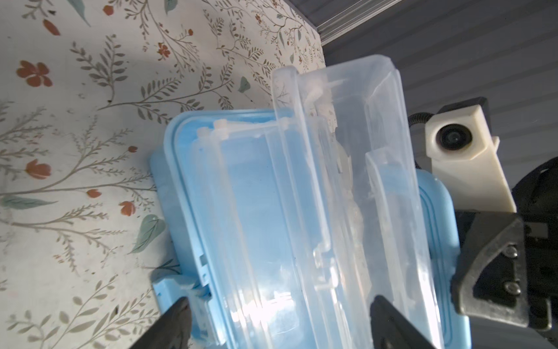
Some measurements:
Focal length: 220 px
- how far behind the spot at 154,320, depth-wise, is the spot at 404,48?
Options: 848 mm | 419 mm
- 419 mm
- how far behind the spot at 74,7, depth-wise, is the spot at 203,52?
Options: 29 mm | 54 mm | 100 mm | 187 mm
- 100 mm
- how far behind the spot at 390,293, depth-wise, is the spot at 145,295?
Options: 59 mm | 118 mm
- 59 mm
- Can you measure the spot at 390,293 to the spot at 154,320?
Options: 83 mm | 38 mm | 183 mm | 17 mm
- 183 mm
- What's the spatial distance between the spot at 145,295 and the spot at 74,7?
Options: 100 mm | 46 mm | 218 mm
- 218 mm
